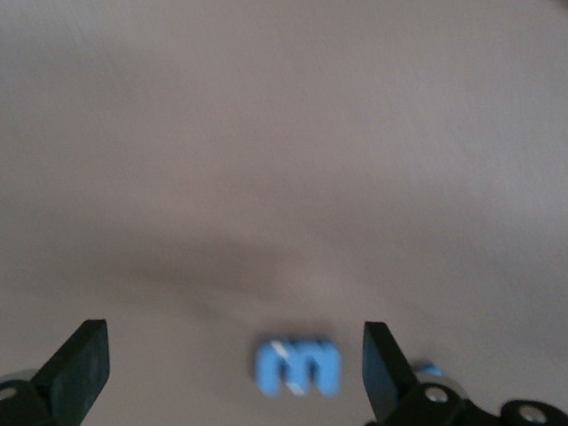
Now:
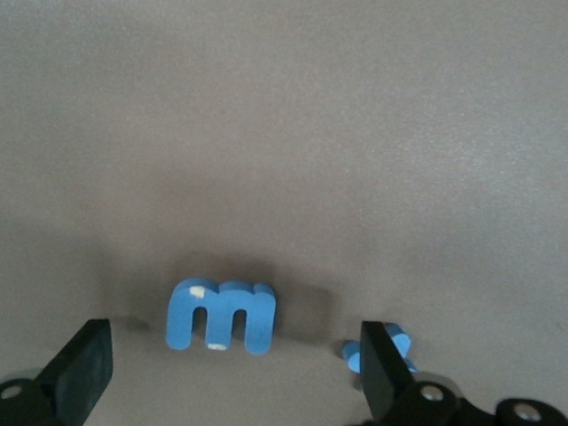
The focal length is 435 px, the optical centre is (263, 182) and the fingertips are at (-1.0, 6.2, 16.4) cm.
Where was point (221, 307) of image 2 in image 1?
[297, 360]
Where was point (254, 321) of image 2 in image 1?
[324, 369]
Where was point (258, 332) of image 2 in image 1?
[329, 378]
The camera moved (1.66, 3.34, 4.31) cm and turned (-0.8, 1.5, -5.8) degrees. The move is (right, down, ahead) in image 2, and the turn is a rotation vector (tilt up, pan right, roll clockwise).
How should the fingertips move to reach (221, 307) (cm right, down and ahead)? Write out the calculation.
In image 1: (297, 360)
Lens distortion: small
Corrected for the turn = (297, 360) rotated by (0.8, -1.5, 5.8) degrees = (268, 355)
Shift in y = 355 - 307 = 48 px
Pixels from centre = 355 - 182 = 173 px
Depth = (focal length * move down - pixels from centre * move ahead) / shift = (435 * 3.34 - 173 * 4.31) / 48 = (1452.9 - 745.63) / 48 = 707.27 / 48 = 14.7 cm
Right of the camera = (x - centre x) * depth / focal length = (221 - 263) * 14.7 / 435 = -1.4 cm
Down from the camera = (y - centre y) * depth / focal length = (307 - 182) * 14.7 / 435 = 4.2 cm
From the fingertips = (right, down, depth) - fingertips = (-1.4, 4.2, 14.7) - (-1.0, 6.2, 16.4) = (-0.4, -2.0, -1.7) cm
Between the fingers? no
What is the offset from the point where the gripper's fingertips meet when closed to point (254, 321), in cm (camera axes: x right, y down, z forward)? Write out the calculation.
In image 1: (324, 369)
Lens distortion: small
Corrected for the turn = (324, 369) rotated by (0.8, -1.5, 5.8) degrees = (293, 366)
Shift in y = 366 - 321 = 45 px
Pixels from centre = 366 - 182 = 184 px
Depth = (focal length * move down - pixels from centre * move ahead) / shift = (435 * 3.34 - 184 * 4.31) / 45 = (1452.9 - 793.04) / 45 = 659.86 / 45 = 14.7 cm
Right of the camera = (x - centre x) * depth / focal length = (254 - 263) * 14.7 / 435 = -0.3 cm
Down from the camera = (y - centre y) * depth / focal length = (321 - 182) * 14.7 / 435 = 4.7 cm
From the fingertips = (right, down, depth) - fingertips = (-0.3, 4.7, 14.7) - (-1.0, 6.2, 16.4) = (0.7, -1.5, -1.7) cm
Between the fingers? maybe
